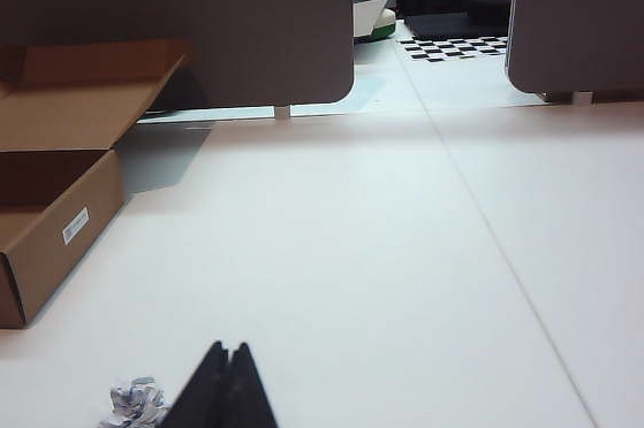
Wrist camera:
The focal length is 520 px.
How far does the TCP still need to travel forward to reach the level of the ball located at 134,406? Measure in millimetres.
115 millimetres
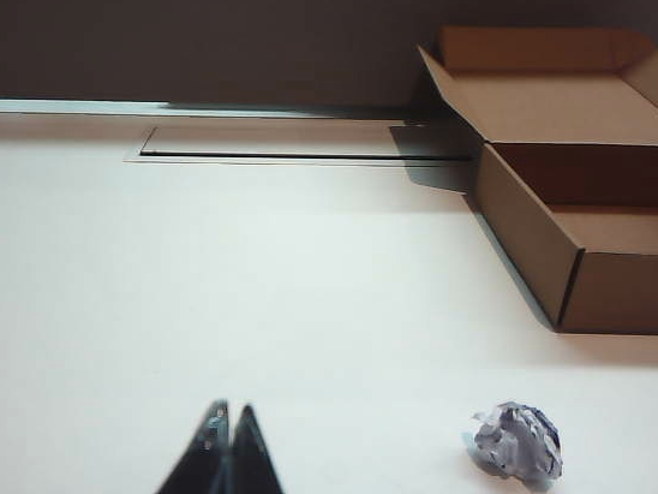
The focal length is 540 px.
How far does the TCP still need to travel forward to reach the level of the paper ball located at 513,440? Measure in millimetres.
110 millimetres
